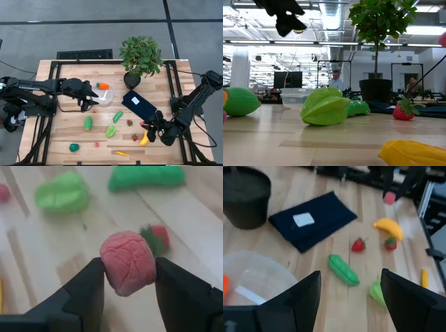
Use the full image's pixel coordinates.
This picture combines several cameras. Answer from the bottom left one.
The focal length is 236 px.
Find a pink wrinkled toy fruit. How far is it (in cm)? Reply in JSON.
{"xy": [127, 263], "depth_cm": 9.6}
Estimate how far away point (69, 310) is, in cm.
6.0
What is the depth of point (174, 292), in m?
0.081
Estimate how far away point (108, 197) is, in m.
0.301
